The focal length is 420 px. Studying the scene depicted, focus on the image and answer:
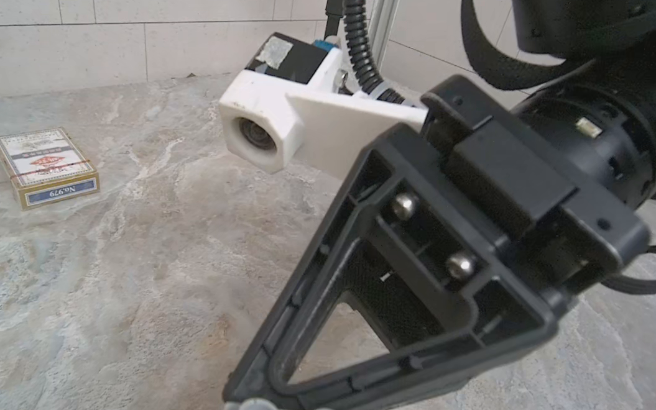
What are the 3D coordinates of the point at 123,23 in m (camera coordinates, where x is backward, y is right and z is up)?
(-0.482, -0.248, 0.204)

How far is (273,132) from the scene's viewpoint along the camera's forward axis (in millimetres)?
170

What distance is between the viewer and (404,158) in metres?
0.134

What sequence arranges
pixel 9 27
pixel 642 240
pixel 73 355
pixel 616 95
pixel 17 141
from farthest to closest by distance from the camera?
pixel 9 27 > pixel 17 141 > pixel 73 355 > pixel 616 95 > pixel 642 240

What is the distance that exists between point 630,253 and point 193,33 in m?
0.559

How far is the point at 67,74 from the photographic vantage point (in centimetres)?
46.0

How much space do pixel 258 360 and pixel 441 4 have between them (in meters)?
0.746

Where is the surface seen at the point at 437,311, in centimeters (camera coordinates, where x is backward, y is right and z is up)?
(-12.8, 3.2, -3.0)

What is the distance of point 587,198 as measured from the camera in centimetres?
11.6

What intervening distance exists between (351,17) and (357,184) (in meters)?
0.064

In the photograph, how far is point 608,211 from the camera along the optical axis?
11.4 centimetres

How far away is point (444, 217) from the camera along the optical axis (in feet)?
0.404

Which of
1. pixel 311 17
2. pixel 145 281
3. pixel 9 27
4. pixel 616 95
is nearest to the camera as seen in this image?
pixel 616 95

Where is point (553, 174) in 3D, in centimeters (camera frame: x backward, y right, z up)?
(-12.0, 6.0, 0.8)

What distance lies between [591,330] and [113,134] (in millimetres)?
436

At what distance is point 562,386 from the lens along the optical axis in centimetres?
26.9

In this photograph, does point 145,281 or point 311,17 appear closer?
point 145,281

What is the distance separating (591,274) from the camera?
0.116 meters

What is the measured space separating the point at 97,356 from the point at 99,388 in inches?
0.74

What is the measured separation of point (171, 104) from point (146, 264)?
264mm

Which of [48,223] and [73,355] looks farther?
[48,223]

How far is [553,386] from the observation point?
0.876 feet

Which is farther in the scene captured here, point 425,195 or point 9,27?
point 9,27
